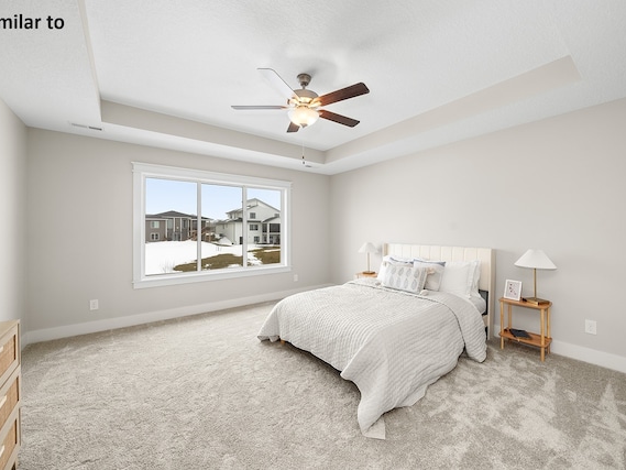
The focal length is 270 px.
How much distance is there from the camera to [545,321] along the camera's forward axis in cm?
286

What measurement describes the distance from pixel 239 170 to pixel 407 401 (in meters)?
4.06

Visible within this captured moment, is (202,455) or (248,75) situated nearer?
(202,455)

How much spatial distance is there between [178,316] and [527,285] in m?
4.64

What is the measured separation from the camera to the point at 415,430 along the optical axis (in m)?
1.77

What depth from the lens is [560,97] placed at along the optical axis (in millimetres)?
2424

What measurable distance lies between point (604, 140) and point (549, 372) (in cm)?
228

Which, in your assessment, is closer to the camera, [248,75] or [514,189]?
[248,75]

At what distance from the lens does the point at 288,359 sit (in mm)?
2798

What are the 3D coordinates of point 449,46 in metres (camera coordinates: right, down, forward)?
(1.06, -1.46, 2.08)

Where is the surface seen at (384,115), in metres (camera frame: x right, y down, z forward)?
(0.90, -1.49, 3.38)

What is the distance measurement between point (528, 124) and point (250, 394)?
13.1 ft

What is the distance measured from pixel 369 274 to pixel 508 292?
2044 millimetres

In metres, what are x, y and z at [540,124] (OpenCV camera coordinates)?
(2.53, -1.22, 2.93)

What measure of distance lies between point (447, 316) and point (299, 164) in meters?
3.47

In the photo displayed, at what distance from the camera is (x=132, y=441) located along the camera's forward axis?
1.76 meters

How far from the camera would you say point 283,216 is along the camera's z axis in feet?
17.6

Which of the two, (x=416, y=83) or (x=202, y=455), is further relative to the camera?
(x=416, y=83)

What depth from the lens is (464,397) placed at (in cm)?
209

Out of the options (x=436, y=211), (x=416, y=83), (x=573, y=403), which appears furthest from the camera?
(x=436, y=211)

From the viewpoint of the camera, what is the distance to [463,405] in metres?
2.00

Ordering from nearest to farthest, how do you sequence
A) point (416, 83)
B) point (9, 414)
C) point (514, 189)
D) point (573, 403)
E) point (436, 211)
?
1. point (9, 414)
2. point (573, 403)
3. point (416, 83)
4. point (514, 189)
5. point (436, 211)

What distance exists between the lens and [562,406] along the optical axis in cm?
195
